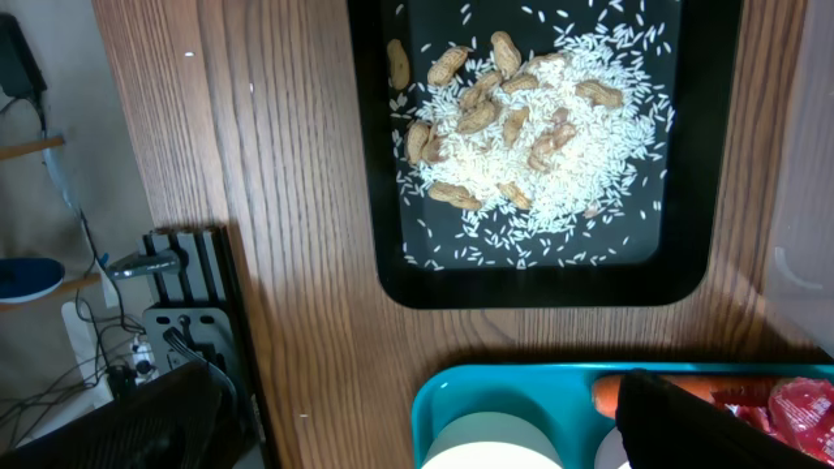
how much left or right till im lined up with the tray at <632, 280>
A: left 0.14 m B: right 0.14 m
B
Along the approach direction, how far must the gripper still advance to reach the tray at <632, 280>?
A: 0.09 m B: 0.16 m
B
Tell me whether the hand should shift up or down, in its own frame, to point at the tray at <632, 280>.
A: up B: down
B
